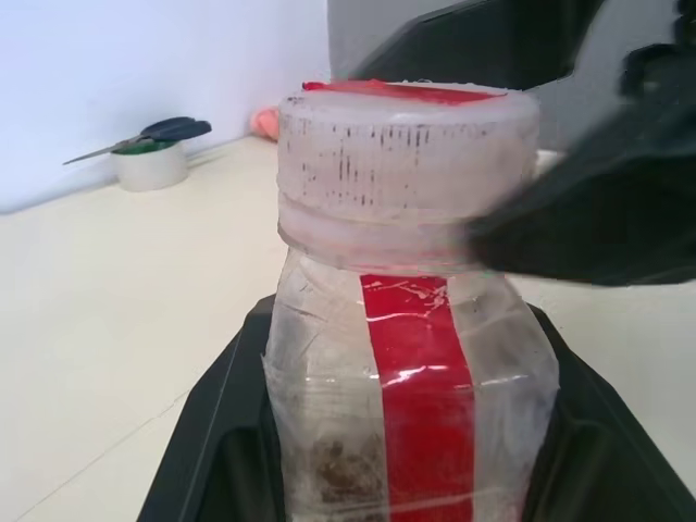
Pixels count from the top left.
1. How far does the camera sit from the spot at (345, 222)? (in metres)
0.061 m
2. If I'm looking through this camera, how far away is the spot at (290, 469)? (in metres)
0.063 m
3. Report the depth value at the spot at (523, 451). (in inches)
2.4 in
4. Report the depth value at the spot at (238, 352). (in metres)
0.070 m
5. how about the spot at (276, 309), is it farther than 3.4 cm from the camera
yep
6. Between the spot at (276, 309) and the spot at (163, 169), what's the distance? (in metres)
0.526 m
